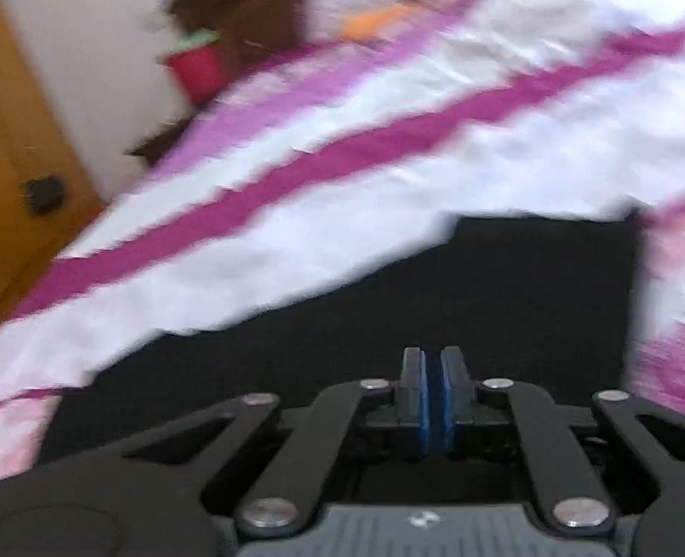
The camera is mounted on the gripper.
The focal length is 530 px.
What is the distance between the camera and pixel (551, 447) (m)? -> 0.070
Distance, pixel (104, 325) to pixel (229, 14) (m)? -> 1.840
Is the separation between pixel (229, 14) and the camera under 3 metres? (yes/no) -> Yes.
